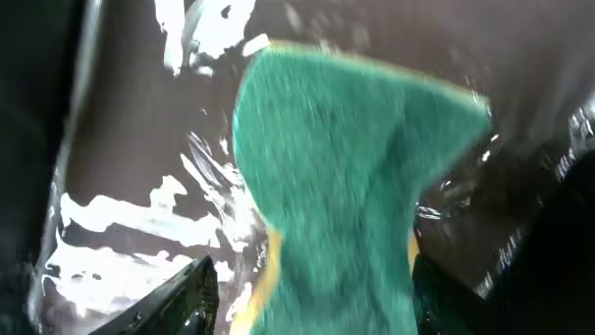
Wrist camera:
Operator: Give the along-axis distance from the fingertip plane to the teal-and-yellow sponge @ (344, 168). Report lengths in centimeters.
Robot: About 0.9cm, forward only.
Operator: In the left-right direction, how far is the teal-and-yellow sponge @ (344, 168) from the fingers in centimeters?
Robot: That's 0.9cm right.
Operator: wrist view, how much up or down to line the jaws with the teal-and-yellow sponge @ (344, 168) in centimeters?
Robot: Just 3.0cm up.
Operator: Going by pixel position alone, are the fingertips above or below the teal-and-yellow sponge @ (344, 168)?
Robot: In the camera image, the fingertips are below the teal-and-yellow sponge @ (344, 168).
